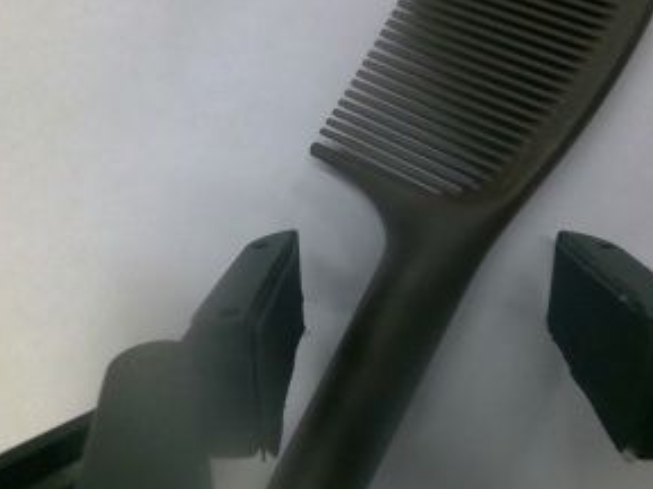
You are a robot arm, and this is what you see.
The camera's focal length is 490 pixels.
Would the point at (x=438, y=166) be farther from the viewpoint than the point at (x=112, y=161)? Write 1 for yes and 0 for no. 0
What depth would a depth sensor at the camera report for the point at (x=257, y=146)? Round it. ~12 centimeters.
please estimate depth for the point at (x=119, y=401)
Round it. ~7 centimeters.
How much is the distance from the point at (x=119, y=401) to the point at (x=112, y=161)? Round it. ~8 centimeters.
